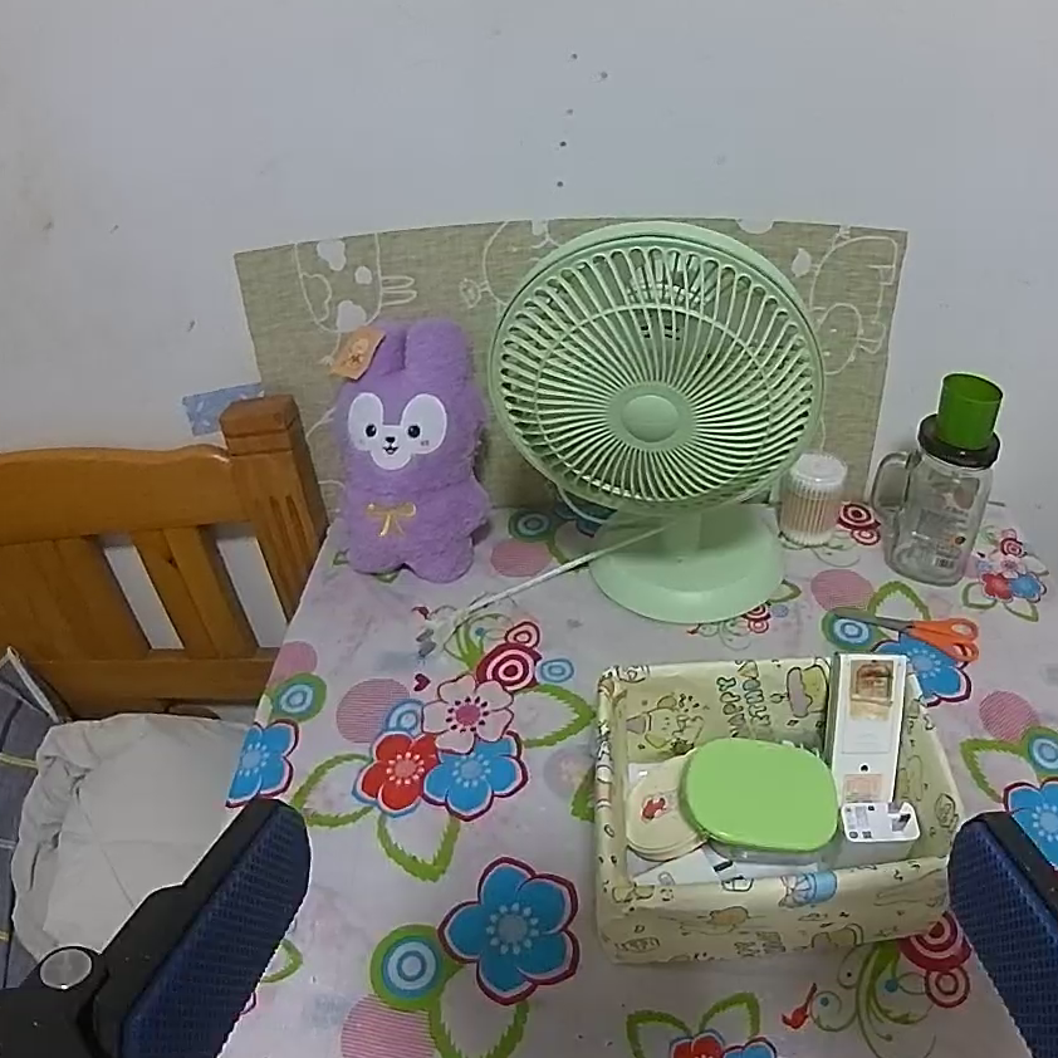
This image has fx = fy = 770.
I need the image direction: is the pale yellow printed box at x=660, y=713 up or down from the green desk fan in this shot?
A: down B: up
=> A
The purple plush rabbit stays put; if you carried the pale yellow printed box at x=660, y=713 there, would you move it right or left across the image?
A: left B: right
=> A
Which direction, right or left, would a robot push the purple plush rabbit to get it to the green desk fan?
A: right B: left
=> A
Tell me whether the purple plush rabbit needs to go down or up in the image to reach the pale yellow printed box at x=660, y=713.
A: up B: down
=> B
